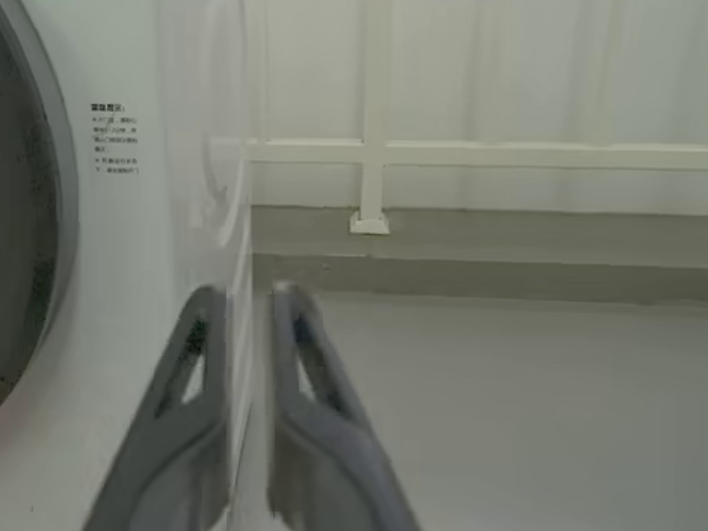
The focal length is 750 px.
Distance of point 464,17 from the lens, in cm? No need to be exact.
About 142 cm
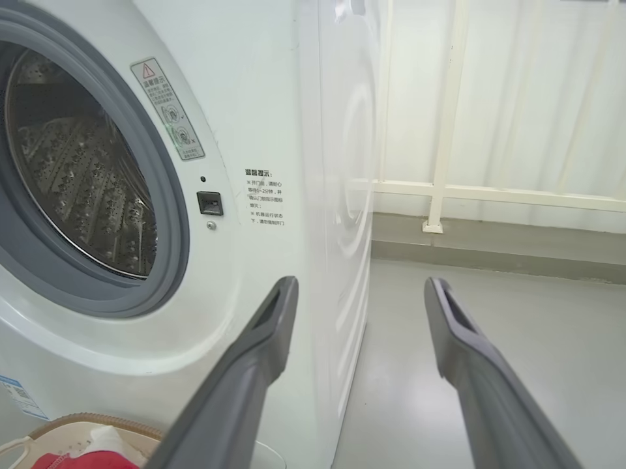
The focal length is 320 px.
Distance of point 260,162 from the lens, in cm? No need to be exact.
About 26 cm
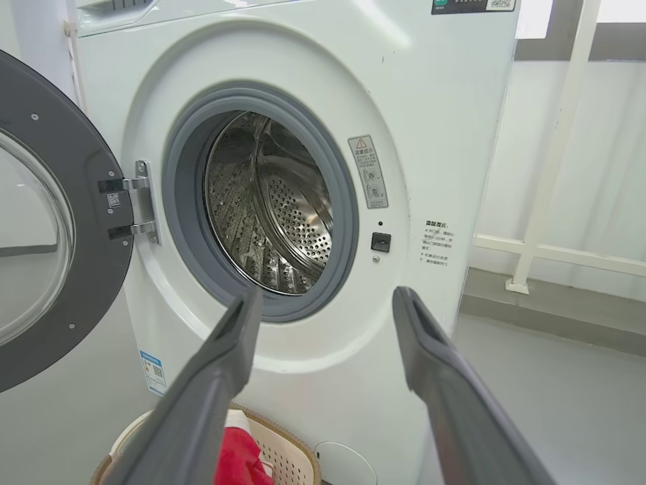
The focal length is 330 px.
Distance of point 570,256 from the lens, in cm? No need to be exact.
About 112 cm
